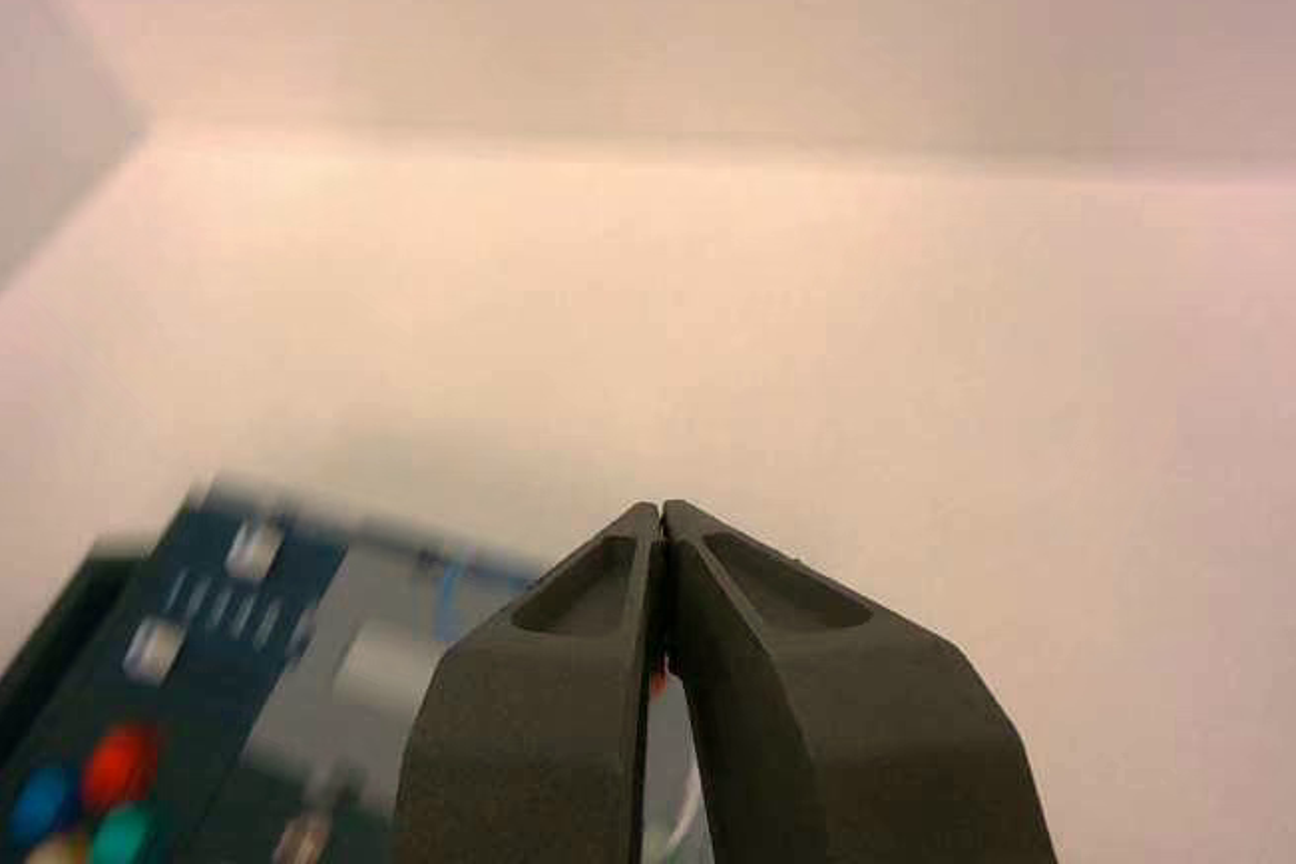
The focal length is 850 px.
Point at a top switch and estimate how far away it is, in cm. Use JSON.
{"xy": [257, 536], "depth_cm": 41.9}
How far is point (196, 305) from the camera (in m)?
0.667
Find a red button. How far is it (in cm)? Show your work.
Pixel: (124, 759)
Edges: (120, 725), (120, 803)
Size in the image = 803 − 725 = 78 px
Real size ≈ 3.2 cm
Depth = focal length × real size / size in the image = 850 × 3.2 / 78 = 34.9 cm
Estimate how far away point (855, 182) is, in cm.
58.9
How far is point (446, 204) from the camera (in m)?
0.674
